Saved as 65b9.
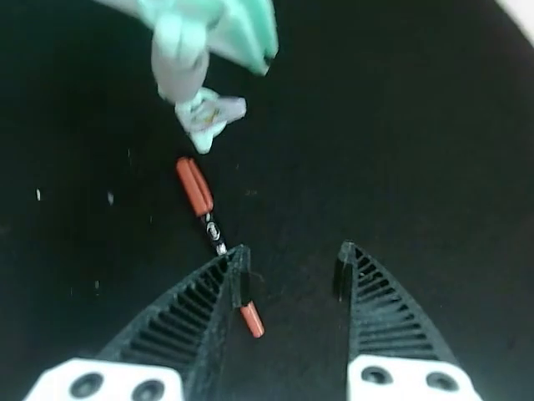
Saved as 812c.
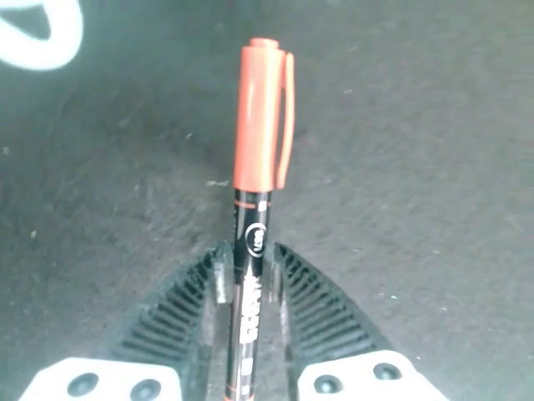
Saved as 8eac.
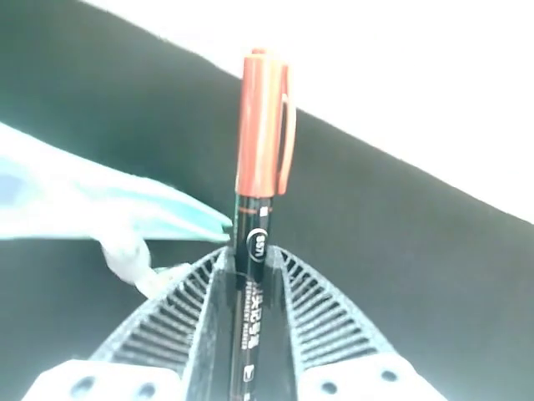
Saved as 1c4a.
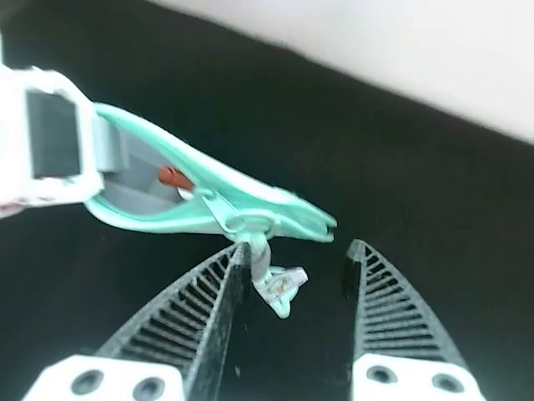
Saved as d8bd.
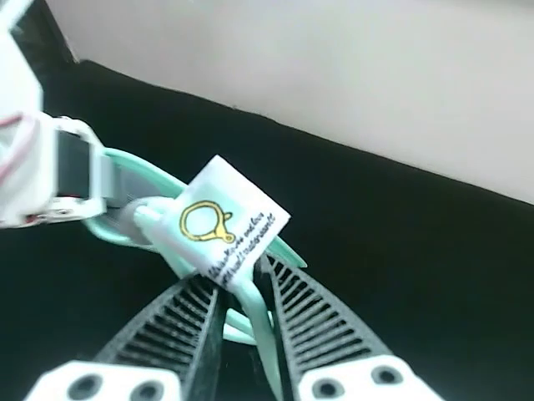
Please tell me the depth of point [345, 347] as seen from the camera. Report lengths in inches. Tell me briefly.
Point [345, 347] appears at a camera distance of 3.5 inches.
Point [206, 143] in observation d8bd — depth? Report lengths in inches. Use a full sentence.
The camera depth at point [206, 143] in observation d8bd is 21.1 inches.
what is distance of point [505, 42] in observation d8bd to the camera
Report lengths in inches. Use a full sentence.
The estimated depth of point [505, 42] in observation d8bd from the camera is 14.9 inches.
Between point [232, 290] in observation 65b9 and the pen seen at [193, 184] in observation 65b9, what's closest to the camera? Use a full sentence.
Looking at point [232, 290] in observation 65b9 and the pen seen at [193, 184] in observation 65b9, the camera sits closer to point [232, 290] in observation 65b9.
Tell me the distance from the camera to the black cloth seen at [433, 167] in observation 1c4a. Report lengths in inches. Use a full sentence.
The camera's distance to the black cloth seen at [433, 167] in observation 1c4a comes out to 15.2 inches.
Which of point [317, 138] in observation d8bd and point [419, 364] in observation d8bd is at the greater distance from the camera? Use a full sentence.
As for point [317, 138] in observation d8bd and point [419, 364] in observation d8bd, the farther away is point [317, 138] in observation d8bd.
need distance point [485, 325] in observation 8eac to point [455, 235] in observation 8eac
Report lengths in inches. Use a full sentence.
The actual distance between point [485, 325] in observation 8eac and point [455, 235] in observation 8eac is close to 3.6 inches.
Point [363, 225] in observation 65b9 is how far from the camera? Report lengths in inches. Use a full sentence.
The distance from the camera to point [363, 225] in observation 65b9 is 12.4 inches.
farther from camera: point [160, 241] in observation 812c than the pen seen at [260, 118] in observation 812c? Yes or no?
Yes
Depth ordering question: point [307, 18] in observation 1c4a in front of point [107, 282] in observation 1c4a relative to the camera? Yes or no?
No
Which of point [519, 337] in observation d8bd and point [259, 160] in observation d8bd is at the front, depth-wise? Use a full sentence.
Between point [519, 337] in observation d8bd and point [259, 160] in observation d8bd, the one closer to the camera is point [519, 337] in observation d8bd.
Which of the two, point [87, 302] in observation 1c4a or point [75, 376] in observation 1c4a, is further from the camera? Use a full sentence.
Comparing point [87, 302] in observation 1c4a with point [75, 376] in observation 1c4a, the object at greater depth is point [87, 302] in observation 1c4a.
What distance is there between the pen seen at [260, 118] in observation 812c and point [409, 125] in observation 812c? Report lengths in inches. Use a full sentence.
The 3D distance between the pen seen at [260, 118] in observation 812c and point [409, 125] in observation 812c comes to 3.7 inches.
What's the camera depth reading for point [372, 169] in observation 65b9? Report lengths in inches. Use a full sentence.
The camera is separated from point [372, 169] in observation 65b9 by 12.5 inches.
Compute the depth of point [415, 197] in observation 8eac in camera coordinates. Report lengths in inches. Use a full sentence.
Along the camera's viewing axis, point [415, 197] in observation 8eac is 16.2 inches out.
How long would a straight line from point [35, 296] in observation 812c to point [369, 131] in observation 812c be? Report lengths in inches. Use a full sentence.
The distance of point [35, 296] in observation 812c from point [369, 131] in observation 812c is about 6.6 inches.
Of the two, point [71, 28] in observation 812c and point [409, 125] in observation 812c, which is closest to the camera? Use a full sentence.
In the comparison between point [71, 28] in observation 812c and point [409, 125] in observation 812c, the closer to the camera is point [71, 28] in observation 812c.
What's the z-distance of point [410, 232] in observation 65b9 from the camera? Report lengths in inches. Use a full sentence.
In camera coordinates, point [410, 232] in observation 65b9 has a depth of 12.7 inches.
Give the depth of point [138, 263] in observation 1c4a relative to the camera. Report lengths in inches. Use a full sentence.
In camera coordinates, point [138, 263] in observation 1c4a has a depth of 14.0 inches.
